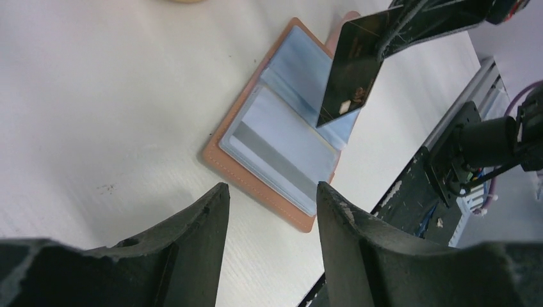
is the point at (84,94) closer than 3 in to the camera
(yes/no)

No.

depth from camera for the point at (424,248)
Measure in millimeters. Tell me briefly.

From where the picture was taken, the point at (424,248) is about 62 mm away.

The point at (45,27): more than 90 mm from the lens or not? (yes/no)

Yes.

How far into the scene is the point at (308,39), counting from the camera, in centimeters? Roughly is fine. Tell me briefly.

The camera is separated from the point at (308,39) by 24 cm.

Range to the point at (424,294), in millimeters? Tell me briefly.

The range from the camera to the point at (424,294) is 48 mm.

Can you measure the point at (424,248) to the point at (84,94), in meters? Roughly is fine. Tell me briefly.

The distance of the point at (424,248) from the point at (84,94) is about 0.17 m.

